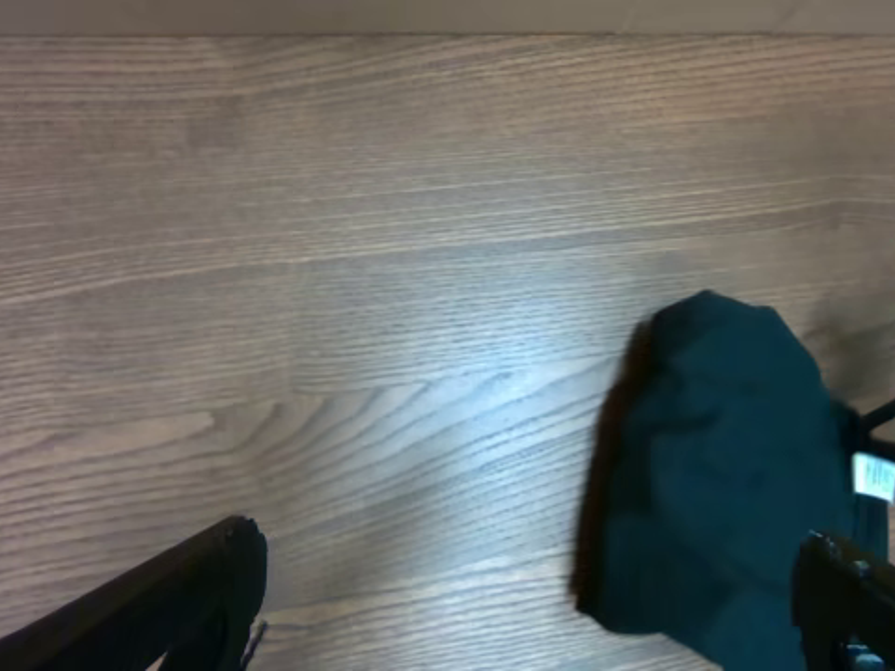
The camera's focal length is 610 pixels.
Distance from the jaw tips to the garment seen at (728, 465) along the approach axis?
approximately 23.5 cm
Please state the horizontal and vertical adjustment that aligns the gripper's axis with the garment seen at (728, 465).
12.2 cm right, then 16.7 cm down
